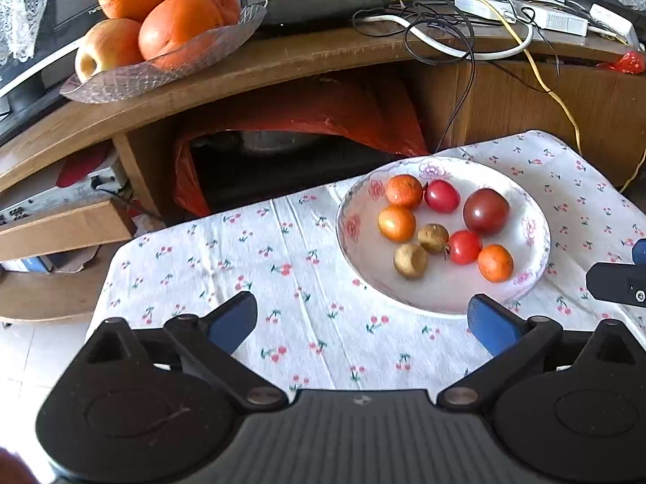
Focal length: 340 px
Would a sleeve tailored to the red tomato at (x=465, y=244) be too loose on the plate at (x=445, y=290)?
no

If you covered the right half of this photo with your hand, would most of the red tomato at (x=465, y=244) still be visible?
no

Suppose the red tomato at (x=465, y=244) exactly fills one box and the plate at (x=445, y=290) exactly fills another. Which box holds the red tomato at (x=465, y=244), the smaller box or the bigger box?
the smaller box

